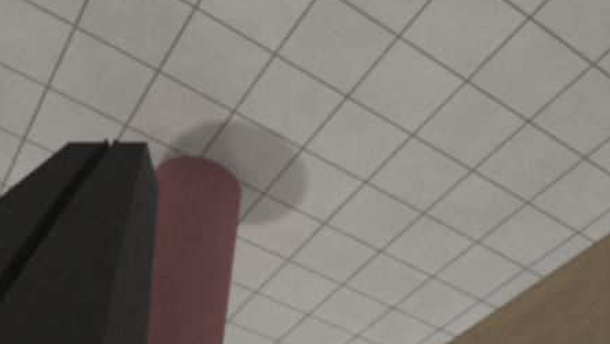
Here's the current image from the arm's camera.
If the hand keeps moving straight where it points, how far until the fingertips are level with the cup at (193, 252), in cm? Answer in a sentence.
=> The fingertips would draw level with the cup at (193, 252) after a forward move of 7.2 cm.
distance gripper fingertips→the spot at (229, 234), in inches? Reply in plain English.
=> Straight-line range from the fingertips to the spot at (229, 234): 6.1 in.
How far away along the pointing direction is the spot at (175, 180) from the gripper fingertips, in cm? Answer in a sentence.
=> Projected onto the approach axis, the distance from the fingertips to the spot at (175, 180) comes to 11.2 cm.
